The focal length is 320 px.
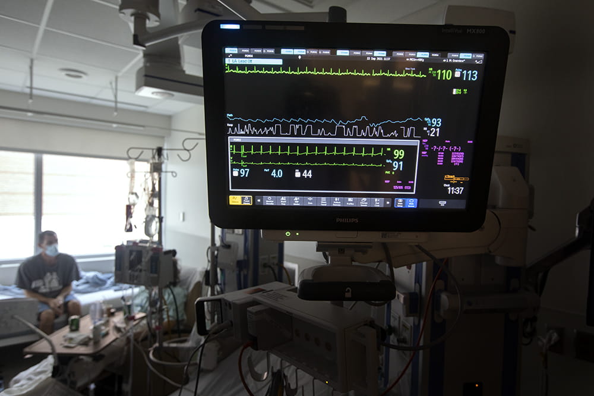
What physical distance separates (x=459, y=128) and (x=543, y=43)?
1325 mm

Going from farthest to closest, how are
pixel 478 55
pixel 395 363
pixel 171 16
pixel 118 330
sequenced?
pixel 118 330
pixel 171 16
pixel 395 363
pixel 478 55

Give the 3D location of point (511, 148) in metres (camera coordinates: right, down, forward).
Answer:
(0.87, -0.20, 1.30)

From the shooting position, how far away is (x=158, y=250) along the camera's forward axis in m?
2.58

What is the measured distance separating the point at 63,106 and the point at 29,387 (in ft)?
13.3

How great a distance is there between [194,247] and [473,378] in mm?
4111

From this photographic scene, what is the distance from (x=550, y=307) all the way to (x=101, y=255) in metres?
5.90

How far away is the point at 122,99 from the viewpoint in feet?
15.4

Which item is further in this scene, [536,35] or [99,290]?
[99,290]

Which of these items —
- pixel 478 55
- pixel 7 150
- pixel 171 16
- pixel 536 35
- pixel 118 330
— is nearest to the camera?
pixel 478 55

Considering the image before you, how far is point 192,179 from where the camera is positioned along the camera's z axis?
15.6 ft

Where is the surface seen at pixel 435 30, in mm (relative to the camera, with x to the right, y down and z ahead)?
(285, -345, 666)

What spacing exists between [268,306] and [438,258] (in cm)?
51

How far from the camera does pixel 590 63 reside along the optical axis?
1.39m

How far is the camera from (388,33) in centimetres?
67

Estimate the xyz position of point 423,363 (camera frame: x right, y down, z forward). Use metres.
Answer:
(0.47, 0.62, 1.20)

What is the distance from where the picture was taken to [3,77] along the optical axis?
12.6ft

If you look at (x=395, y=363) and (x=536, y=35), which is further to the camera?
(x=536, y=35)

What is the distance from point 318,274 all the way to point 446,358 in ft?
2.84

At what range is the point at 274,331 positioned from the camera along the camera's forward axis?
955mm

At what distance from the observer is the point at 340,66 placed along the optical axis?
0.69 m

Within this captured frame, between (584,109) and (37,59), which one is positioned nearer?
(584,109)

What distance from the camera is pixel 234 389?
167 centimetres
